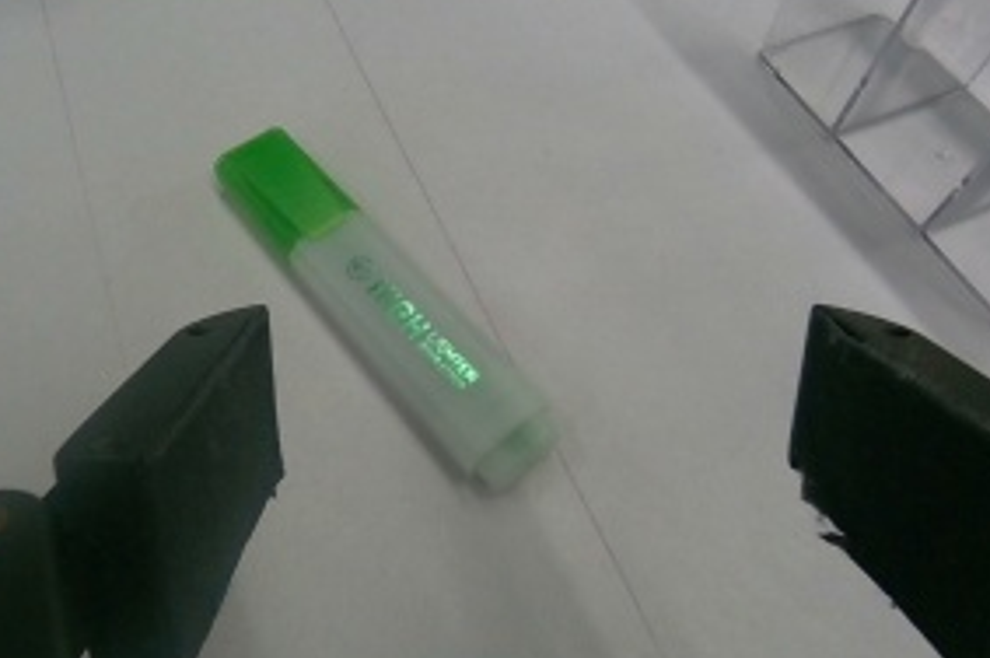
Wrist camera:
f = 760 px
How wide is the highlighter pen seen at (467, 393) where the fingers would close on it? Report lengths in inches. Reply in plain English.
To grasp the highlighter pen seen at (467, 393), the gripper must open about 1.0 in.
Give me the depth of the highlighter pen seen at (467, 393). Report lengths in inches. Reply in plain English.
The highlighter pen seen at (467, 393) lies at roughly 6.9 in from the camera.
